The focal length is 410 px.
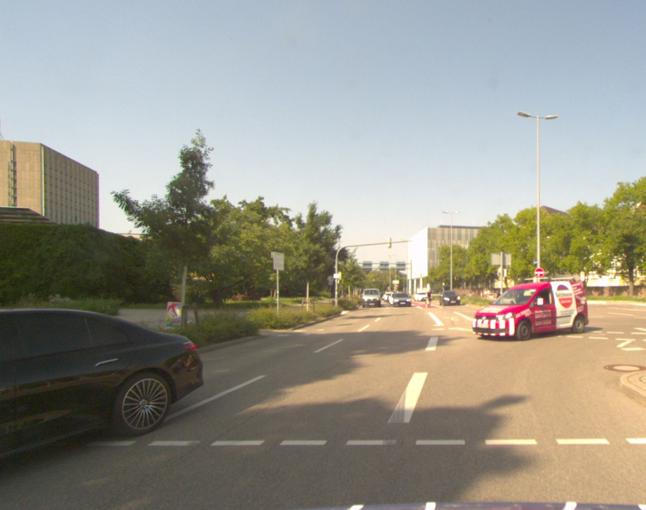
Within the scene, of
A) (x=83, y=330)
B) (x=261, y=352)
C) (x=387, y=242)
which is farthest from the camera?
(x=387, y=242)

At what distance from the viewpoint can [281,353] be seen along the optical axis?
39.6ft

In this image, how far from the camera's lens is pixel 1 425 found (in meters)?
4.00

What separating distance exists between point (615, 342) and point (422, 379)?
7.19 m

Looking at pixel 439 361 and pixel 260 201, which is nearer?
pixel 439 361

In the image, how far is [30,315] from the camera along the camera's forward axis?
78.8 ft

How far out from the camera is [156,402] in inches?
209

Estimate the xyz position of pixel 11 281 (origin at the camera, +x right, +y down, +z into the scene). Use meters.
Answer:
(-19.50, 2.08, 33.75)

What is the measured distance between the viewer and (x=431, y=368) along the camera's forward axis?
8429mm

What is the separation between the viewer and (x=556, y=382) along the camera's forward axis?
630 centimetres

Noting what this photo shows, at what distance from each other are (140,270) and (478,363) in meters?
34.9

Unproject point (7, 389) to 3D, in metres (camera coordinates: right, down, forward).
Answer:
(-2.53, 1.17, 4.24)

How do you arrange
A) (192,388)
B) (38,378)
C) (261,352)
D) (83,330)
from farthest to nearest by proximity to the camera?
1. (261,352)
2. (192,388)
3. (83,330)
4. (38,378)

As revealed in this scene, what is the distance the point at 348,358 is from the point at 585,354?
5939 mm

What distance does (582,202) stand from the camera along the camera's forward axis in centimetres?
6074

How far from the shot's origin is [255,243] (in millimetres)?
31853

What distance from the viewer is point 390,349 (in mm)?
11687

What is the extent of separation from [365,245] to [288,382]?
2603 cm

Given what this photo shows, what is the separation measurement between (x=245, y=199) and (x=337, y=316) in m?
23.8

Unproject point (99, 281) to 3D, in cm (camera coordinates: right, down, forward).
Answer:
(-1477, 212, 3424)

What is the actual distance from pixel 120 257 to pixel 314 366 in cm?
3160

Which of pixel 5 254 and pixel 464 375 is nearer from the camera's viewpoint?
pixel 464 375

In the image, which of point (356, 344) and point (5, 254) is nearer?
point (356, 344)
